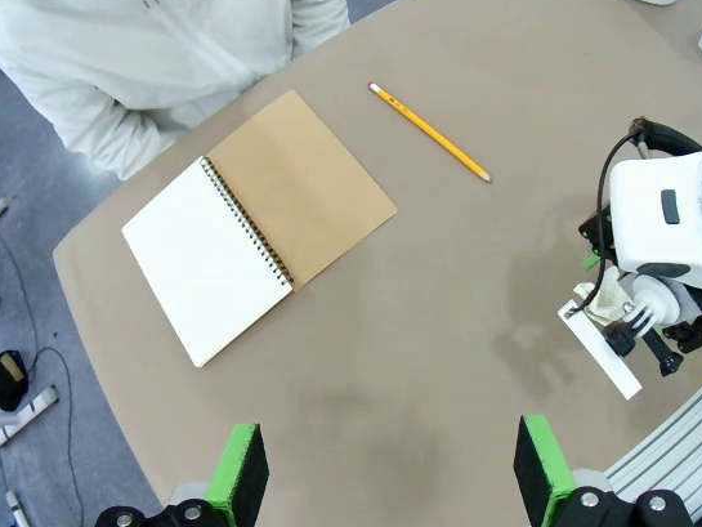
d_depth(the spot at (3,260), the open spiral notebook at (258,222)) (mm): 1150
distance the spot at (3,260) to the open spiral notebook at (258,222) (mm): 1841
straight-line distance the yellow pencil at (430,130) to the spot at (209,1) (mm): 299
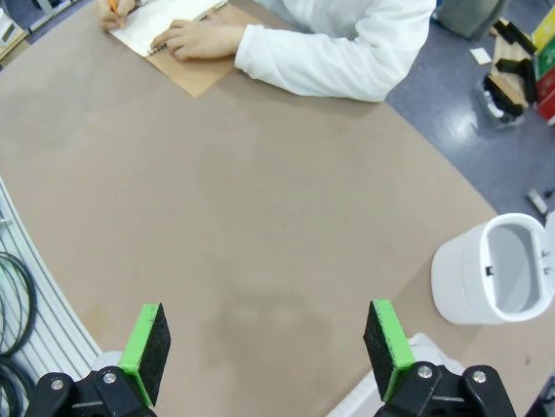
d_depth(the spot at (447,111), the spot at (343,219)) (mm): 1156
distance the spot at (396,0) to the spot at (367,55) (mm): 107
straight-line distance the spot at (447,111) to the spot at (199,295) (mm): 1677
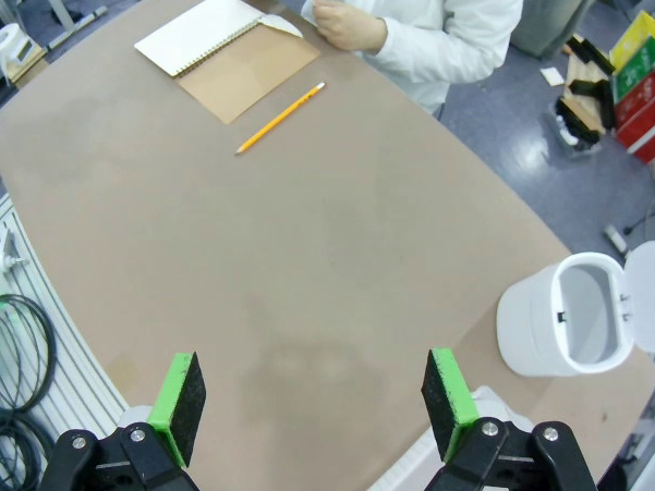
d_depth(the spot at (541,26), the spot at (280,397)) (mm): 1193
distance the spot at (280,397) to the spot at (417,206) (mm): 308
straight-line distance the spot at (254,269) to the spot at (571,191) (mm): 1691
